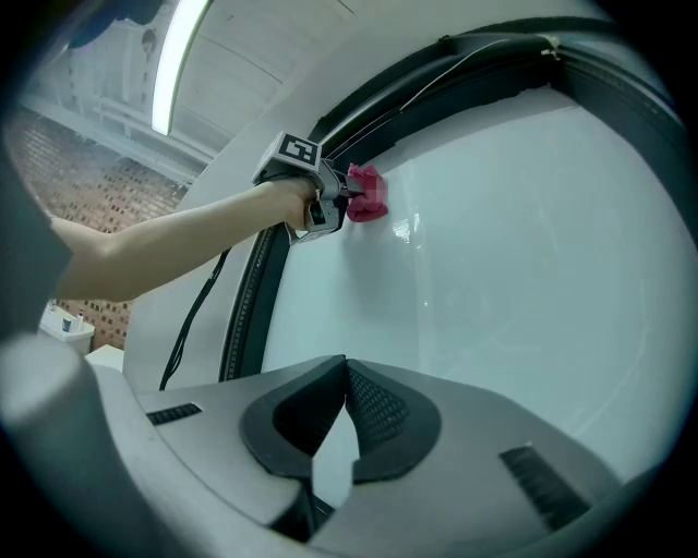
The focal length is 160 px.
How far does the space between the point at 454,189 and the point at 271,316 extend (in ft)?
1.612

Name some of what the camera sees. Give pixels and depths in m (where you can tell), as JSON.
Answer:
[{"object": "glass", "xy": [522, 251]}, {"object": "cloth", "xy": [368, 193], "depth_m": 0.286}]

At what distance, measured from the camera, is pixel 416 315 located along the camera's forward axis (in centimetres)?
17.6

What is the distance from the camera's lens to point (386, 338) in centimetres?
19.0

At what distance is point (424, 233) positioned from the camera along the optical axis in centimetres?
20.5

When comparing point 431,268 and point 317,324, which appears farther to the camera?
point 317,324

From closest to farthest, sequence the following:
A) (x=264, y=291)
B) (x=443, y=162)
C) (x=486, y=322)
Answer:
(x=486, y=322), (x=443, y=162), (x=264, y=291)

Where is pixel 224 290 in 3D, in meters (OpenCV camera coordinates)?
(-0.354, 0.045, 0.412)

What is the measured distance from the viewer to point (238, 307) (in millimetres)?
384

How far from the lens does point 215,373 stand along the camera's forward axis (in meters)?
0.339

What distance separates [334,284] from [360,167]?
0.332 meters

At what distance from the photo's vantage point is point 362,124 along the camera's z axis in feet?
0.956

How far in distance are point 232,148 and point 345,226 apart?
0.589 meters

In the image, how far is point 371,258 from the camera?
0.844 ft

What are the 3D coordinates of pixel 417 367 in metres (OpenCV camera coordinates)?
(0.074, 0.098, 0.152)

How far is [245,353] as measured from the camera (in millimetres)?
358

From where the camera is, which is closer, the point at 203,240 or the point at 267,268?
the point at 203,240

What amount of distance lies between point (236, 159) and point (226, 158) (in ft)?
0.126
